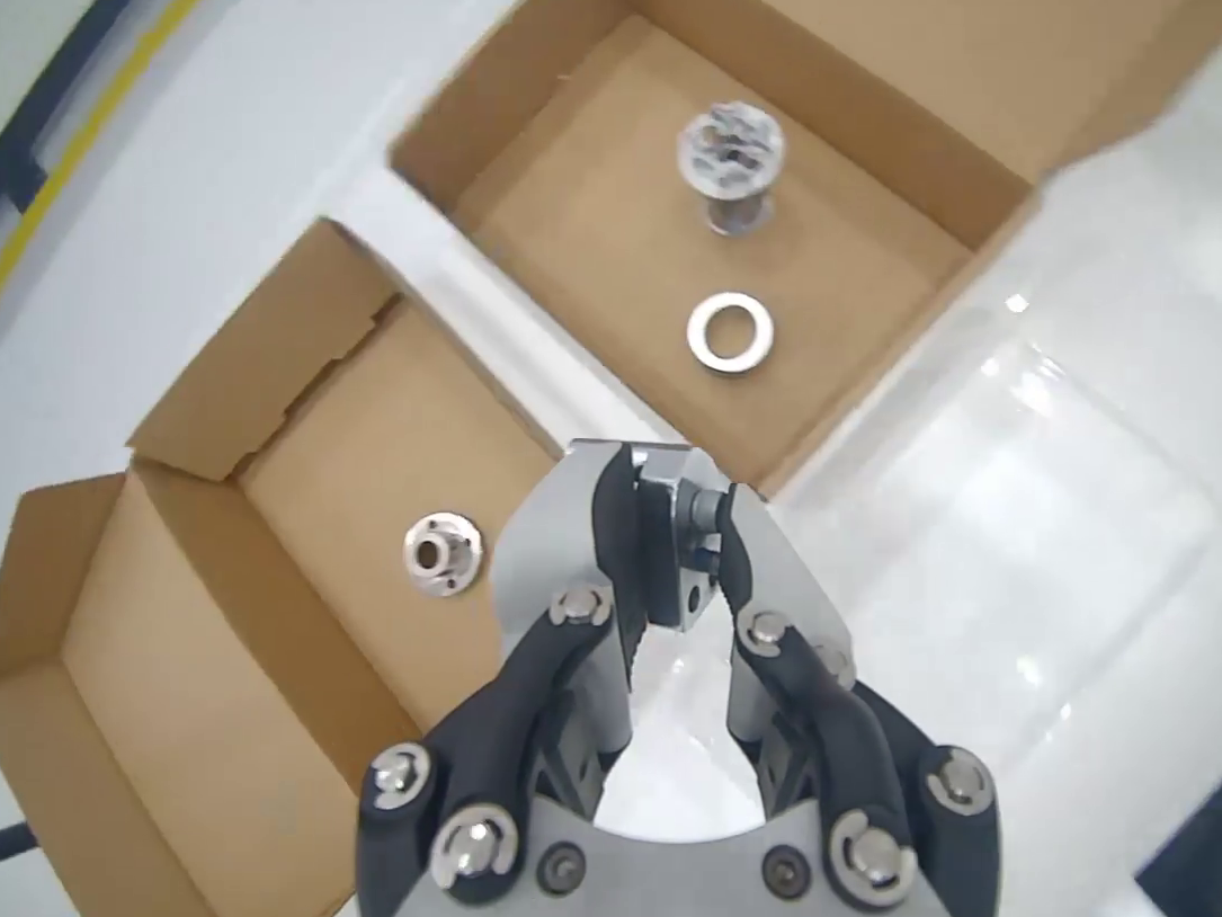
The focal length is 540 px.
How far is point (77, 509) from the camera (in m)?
0.334
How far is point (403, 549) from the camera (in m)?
0.370
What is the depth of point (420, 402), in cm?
37.2
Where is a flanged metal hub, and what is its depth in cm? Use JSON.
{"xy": [447, 553], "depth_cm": 35.0}
